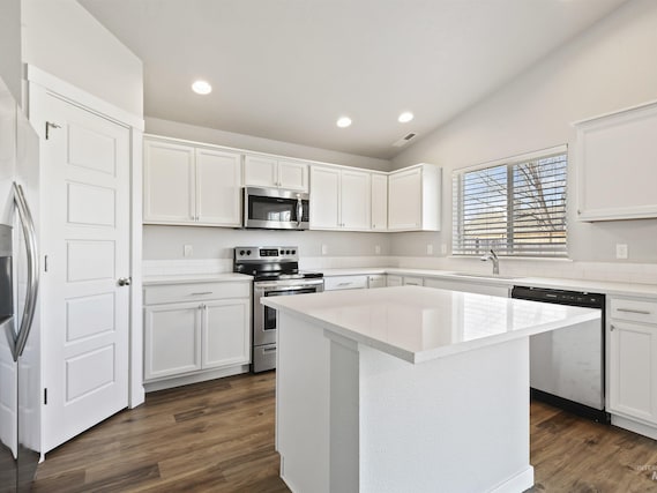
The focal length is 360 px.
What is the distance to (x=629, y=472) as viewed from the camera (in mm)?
1919

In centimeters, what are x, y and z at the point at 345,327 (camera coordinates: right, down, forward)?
(6, 26, 117)

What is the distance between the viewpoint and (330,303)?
1.68 m

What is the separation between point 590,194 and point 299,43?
99.9 inches

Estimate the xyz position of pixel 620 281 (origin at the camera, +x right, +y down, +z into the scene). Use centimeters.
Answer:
(228, 27, 283)

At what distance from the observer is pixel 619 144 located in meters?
2.56

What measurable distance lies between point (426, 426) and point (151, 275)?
2861 millimetres

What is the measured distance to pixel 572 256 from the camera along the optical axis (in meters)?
3.15

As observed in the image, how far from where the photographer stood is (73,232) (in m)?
2.19

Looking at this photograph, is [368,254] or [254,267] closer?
[254,267]

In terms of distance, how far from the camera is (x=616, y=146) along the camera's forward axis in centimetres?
257

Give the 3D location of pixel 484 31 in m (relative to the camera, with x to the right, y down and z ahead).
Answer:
(1.28, -1.76, 2.95)

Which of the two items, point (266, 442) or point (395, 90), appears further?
point (395, 90)

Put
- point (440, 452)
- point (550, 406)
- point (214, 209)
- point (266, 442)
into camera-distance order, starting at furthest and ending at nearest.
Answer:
point (214, 209)
point (550, 406)
point (266, 442)
point (440, 452)

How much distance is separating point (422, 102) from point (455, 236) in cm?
157

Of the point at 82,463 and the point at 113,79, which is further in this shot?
the point at 113,79

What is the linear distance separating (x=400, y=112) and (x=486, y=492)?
11.5 feet

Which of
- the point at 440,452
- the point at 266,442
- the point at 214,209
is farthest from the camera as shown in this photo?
the point at 214,209

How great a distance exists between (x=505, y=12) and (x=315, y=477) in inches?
133

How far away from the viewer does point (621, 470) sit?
1.94m

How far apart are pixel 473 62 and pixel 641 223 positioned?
1913 millimetres

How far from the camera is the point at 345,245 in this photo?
474 cm

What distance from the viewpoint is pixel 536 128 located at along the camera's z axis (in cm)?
341
